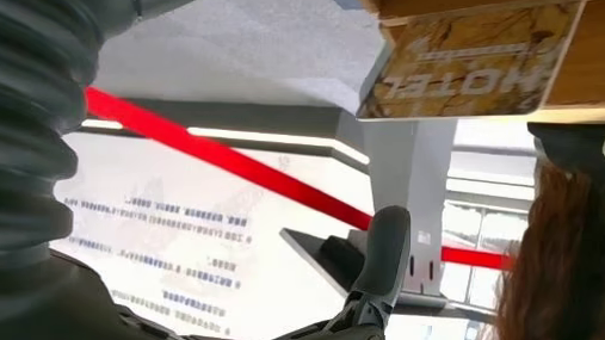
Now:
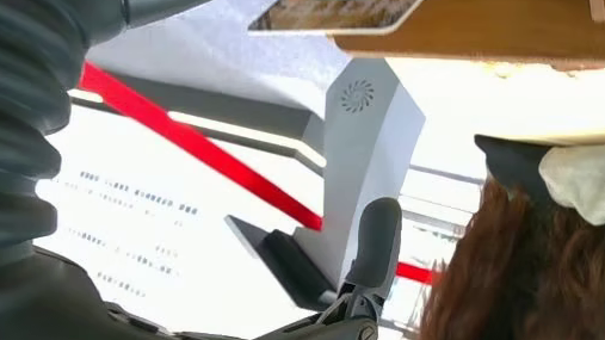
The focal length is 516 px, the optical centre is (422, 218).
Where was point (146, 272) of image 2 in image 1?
[208, 287]
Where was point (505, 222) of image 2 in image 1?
[570, 208]
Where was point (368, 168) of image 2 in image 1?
[412, 159]
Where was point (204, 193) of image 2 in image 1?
[252, 207]
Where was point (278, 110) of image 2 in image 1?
[307, 111]
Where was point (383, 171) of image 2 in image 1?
[427, 162]
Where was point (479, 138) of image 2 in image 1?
[532, 126]
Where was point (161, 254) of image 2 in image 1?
[219, 269]
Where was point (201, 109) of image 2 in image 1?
[230, 121]
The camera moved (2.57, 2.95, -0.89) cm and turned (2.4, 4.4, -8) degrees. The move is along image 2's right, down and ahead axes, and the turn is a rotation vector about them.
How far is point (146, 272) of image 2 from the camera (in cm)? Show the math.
Same point in image 1: (208, 287)
Lens distortion: small
With the camera's turn undone = (208, 287) rotated by (-2.4, -4.4, 8) degrees = (149, 277)
Shift in y = 277 − 272 = 5 px, too small to triangulate
Depth ≈ 278.3 cm
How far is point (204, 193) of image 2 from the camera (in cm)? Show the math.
Same point in image 1: (252, 207)
Lens distortion: small
With the camera's turn undone = (252, 207) rotated by (-2.4, -4.4, 8) degrees = (209, 202)
Shift in y = 202 − 193 = 9 px, too small to triangulate
Depth ≈ 276.9 cm
